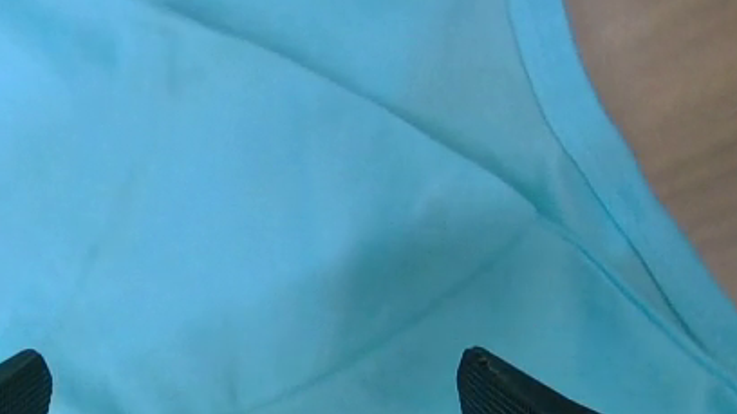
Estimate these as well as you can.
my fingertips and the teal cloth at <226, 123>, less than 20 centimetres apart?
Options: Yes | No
Yes
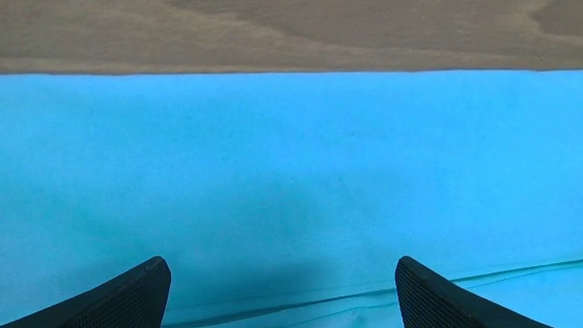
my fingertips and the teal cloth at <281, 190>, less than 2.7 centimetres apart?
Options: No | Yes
No
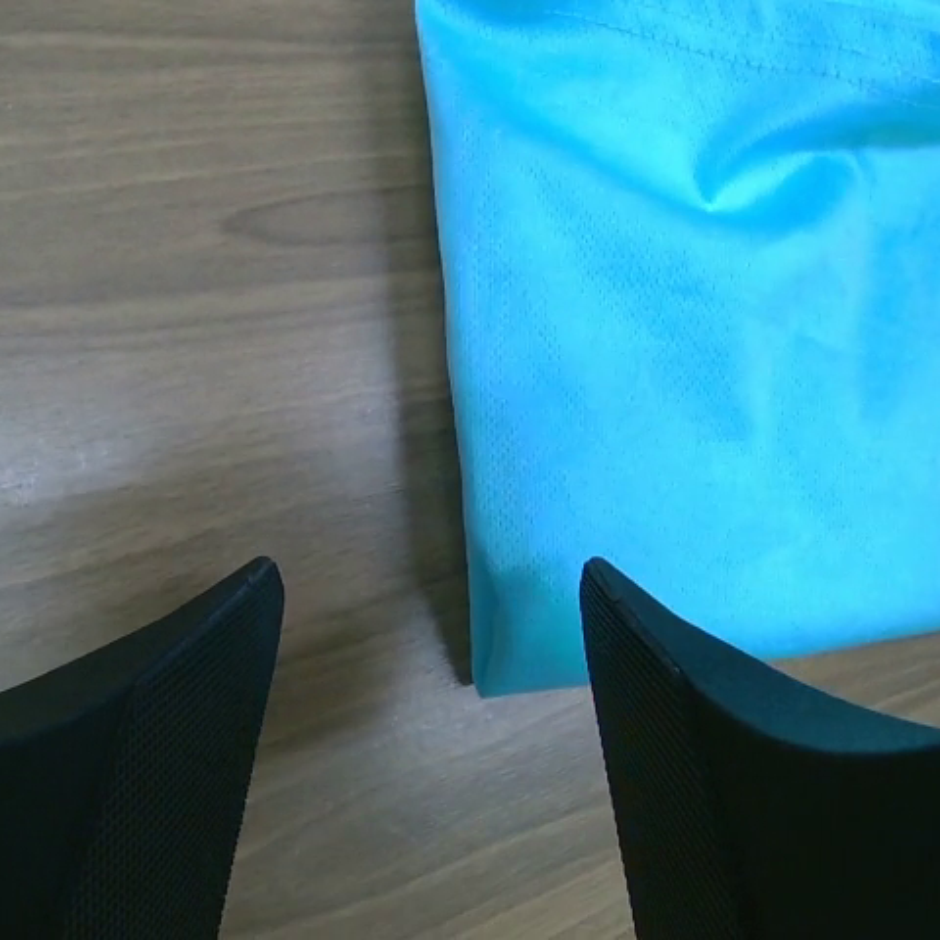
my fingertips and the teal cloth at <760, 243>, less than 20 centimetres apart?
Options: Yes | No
Yes
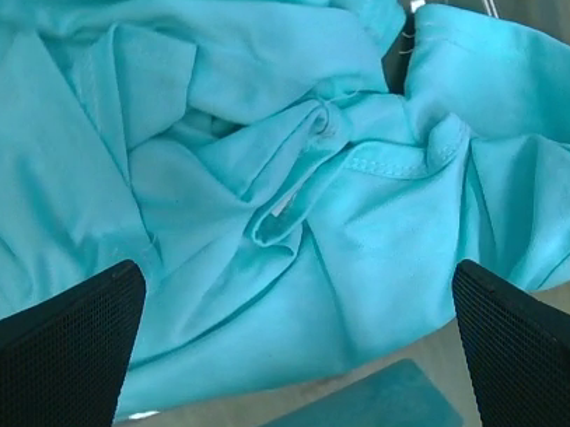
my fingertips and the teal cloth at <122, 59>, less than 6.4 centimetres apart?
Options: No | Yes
No
